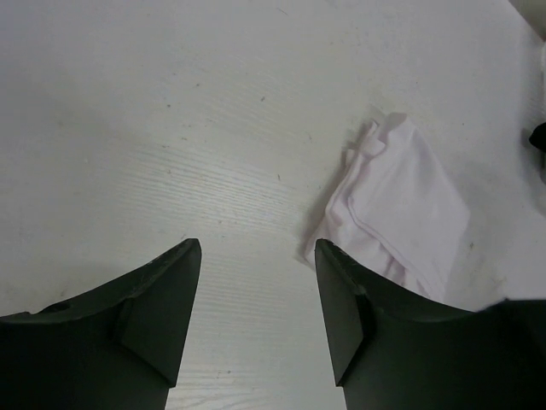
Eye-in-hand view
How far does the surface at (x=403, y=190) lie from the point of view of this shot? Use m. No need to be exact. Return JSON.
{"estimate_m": 0.35}

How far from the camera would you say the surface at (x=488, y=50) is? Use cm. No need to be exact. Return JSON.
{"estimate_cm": 49}

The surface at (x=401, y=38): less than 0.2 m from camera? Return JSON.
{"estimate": false}

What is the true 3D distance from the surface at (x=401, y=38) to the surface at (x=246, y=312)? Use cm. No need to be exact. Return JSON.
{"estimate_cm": 35}

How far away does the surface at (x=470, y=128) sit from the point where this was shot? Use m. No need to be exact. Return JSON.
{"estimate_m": 0.44}

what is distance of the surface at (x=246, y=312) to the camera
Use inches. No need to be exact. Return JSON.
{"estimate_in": 10}

